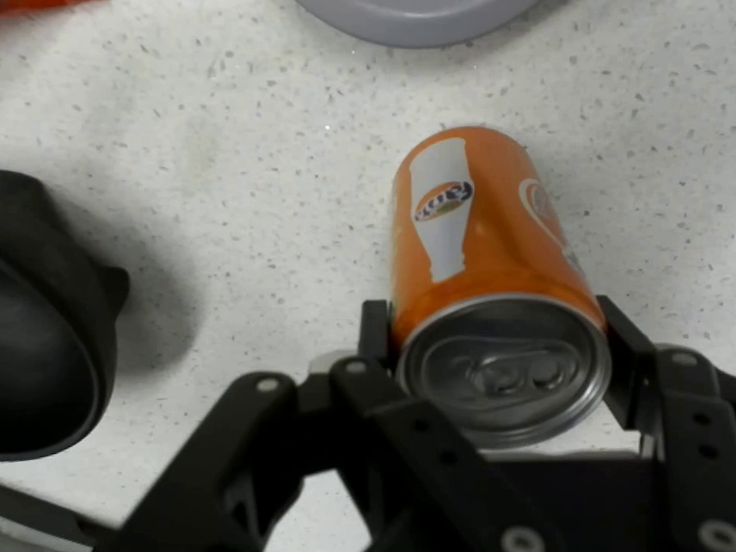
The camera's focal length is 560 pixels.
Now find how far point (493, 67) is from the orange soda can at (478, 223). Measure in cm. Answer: That's roughly 7.2cm.
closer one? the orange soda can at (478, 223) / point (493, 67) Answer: the orange soda can at (478, 223)
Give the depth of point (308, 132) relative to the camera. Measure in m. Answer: Looks like 0.214m.
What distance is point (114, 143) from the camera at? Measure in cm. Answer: The depth is 22.1cm.
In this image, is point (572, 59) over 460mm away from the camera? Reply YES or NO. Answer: NO.
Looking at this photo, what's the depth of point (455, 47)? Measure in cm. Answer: Looks like 19.2cm.
